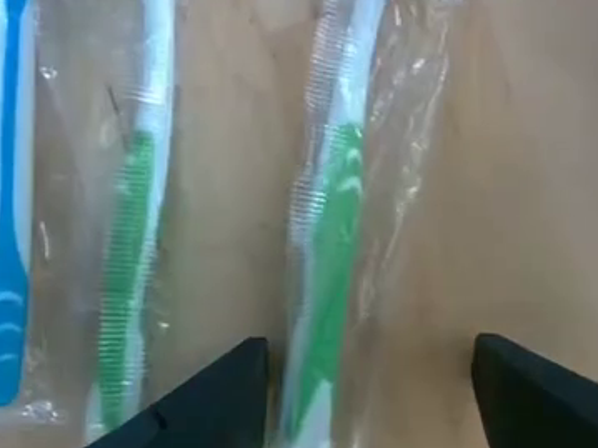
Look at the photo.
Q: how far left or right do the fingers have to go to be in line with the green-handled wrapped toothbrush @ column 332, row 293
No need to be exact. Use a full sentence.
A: Relative to the jaws, the side-to-side position of the green-handled wrapped toothbrush @ column 332, row 293 is 1 cm left.
